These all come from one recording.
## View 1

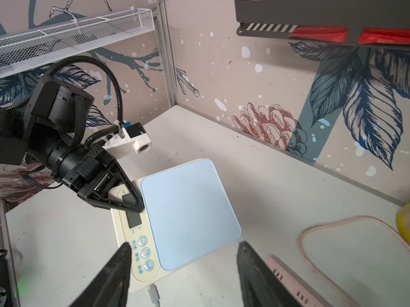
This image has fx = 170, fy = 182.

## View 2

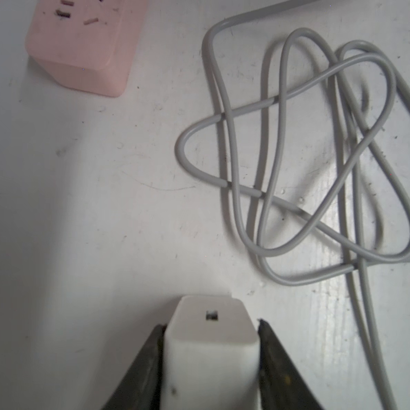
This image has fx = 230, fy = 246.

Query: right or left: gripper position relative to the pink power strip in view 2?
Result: Right.
